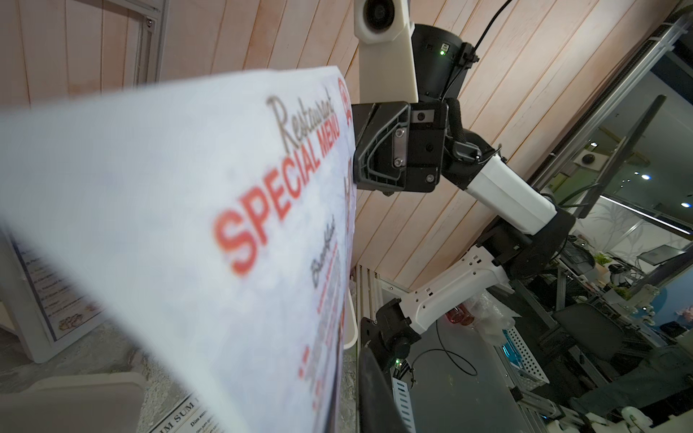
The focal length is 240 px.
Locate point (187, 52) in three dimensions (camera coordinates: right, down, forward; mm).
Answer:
(-376, -392, 600)

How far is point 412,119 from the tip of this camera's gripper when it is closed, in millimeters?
172

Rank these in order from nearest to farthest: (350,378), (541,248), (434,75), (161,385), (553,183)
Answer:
(434,75), (161,385), (541,248), (350,378), (553,183)

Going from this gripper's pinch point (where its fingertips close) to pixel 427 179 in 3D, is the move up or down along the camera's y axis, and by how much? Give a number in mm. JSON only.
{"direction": "up", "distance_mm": 83}

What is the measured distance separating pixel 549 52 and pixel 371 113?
26.33 inches

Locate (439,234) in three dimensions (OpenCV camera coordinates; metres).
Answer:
(0.318, 0.040, 0.776)

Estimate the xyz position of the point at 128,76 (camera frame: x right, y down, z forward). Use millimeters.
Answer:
(-501, -322, 575)

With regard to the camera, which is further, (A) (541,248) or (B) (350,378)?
(B) (350,378)

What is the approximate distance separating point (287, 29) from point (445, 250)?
73.5cm

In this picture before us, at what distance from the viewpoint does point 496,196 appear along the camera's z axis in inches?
13.55

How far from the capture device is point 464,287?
1.494ft

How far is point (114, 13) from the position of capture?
0.490 m

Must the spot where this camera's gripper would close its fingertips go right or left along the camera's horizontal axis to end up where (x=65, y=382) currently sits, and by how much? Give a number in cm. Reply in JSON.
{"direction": "left", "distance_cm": 18.0}

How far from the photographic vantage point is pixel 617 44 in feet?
1.815

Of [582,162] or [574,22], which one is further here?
[582,162]

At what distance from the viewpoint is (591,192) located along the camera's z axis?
54.0 centimetres

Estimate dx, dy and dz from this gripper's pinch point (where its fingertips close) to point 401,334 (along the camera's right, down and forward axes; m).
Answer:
(0.121, 0.159, 0.386)

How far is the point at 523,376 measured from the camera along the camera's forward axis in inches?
33.29

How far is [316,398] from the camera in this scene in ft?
0.209

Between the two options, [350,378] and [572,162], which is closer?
[350,378]

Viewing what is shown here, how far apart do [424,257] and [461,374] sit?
0.319 metres

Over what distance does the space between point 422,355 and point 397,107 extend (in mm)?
636

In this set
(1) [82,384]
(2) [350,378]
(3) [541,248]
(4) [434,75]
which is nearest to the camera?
(1) [82,384]

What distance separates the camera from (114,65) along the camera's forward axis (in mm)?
534

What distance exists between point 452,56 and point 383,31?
99mm

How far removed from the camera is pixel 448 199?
729mm

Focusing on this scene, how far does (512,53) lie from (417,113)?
58.7cm
